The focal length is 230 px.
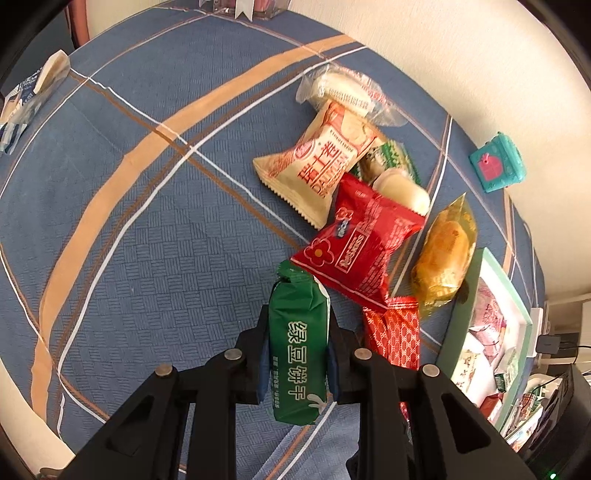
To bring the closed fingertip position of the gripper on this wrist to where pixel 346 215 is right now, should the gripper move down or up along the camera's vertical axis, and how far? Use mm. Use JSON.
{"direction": "up", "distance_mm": 59}

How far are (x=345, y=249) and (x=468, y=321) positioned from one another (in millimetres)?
159

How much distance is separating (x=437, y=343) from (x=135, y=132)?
350mm

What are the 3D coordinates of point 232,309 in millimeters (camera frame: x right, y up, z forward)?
(-41, -37, 143)

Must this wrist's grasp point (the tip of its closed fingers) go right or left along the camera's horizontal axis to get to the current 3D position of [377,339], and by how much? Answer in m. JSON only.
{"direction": "right", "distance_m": 0.061}

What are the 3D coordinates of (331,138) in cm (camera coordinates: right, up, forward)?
(2.6, 7.9, 14.0)

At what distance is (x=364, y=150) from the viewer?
0.155 metres

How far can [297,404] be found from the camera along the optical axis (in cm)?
8.9

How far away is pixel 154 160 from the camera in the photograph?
142 mm

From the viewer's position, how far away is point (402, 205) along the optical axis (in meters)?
0.144

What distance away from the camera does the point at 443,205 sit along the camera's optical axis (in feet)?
0.712

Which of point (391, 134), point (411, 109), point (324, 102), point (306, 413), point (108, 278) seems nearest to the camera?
point (306, 413)

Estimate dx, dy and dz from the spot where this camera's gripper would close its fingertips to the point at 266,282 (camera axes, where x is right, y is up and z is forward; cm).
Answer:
(-1.9, 1.5, 2.2)

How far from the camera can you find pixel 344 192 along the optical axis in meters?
0.148

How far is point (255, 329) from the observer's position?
9.5 cm

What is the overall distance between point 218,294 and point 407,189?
6.16 inches

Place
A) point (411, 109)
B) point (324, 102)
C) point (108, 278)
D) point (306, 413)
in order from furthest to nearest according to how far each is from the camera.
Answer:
point (411, 109), point (324, 102), point (108, 278), point (306, 413)

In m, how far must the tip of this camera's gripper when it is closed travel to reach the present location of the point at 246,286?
0.038

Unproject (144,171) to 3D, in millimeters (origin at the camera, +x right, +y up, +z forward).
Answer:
(-115, 63, 138)

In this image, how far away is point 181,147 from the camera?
0.149 m

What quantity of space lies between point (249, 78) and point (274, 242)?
0.582 feet

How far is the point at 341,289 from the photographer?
14.4 centimetres

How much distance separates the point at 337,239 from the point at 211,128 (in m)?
0.137

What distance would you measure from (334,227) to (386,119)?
0.365ft

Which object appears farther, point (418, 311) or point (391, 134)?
point (391, 134)

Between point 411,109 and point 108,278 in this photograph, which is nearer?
point 108,278

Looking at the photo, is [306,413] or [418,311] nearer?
[306,413]
